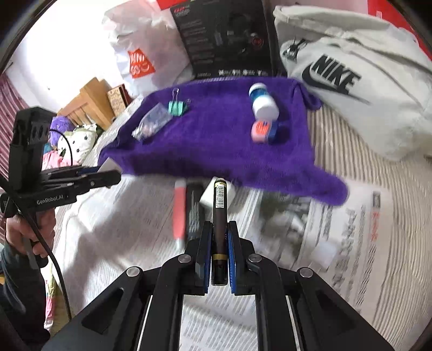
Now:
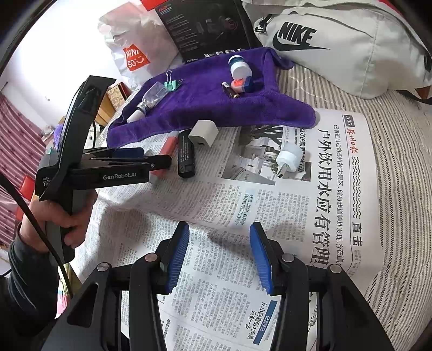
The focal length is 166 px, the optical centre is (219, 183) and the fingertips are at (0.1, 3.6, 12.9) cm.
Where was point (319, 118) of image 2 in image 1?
[348, 194]
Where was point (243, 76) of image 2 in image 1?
[268, 119]
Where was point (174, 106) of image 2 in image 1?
[180, 139]
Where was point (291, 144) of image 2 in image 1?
[316, 227]
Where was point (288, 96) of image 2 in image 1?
[322, 167]
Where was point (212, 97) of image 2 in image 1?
[228, 140]
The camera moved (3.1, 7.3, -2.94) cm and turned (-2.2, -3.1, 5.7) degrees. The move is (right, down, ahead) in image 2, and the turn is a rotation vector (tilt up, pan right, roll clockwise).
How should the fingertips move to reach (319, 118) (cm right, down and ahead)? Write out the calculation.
In image 1: (348, 194)
Lens distortion: too large to triangulate
Depth ≈ 17.0 cm
Right of the camera ≈ 12.5 cm
Down from the camera ≈ -8.1 cm
From the fingertips = (right, down, depth) - fingertips = (12.5, -8.1, 17.0) - (0.1, 3.6, 12.9) = (12.4, -11.7, 4.1) cm
If I closed now, would that point be between the fingertips? no
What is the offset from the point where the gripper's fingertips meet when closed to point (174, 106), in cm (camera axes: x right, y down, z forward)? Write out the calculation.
In image 1: (180, 139)
Lens distortion: too large to triangulate
Depth ≈ 29.3 cm
Right of the camera ≈ -8.9 cm
Down from the camera ≈ -15.1 cm
From the fingertips = (right, down, depth) - fingertips = (-8.9, -15.1, 29.3) - (0.1, 3.6, 12.9) = (-9.0, -18.7, 16.4) cm
If I closed now, would that point be between the fingertips? no
